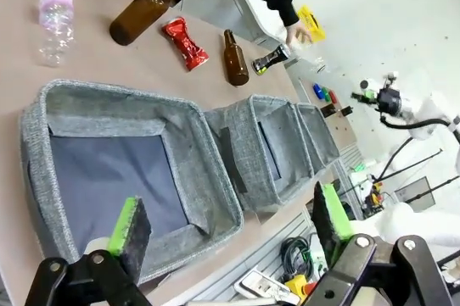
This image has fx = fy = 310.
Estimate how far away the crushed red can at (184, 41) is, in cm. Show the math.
Physical span ≈ 11.7 cm
Opposite edges: (170, 20), (199, 64)
Span in pixels = sqrt((199 - 170)^2 + (64 - 20)^2) = 53 px
Depth = focal length * physical span / span in pixels = 310 * 11.7 / 53 = 68.4 cm
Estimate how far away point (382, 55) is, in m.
3.19
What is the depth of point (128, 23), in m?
0.50
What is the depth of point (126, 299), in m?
0.08
